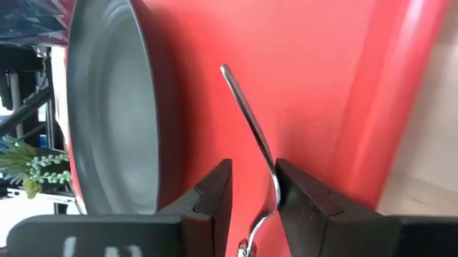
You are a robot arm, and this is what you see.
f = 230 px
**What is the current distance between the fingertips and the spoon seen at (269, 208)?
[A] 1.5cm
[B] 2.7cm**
[B] 2.7cm

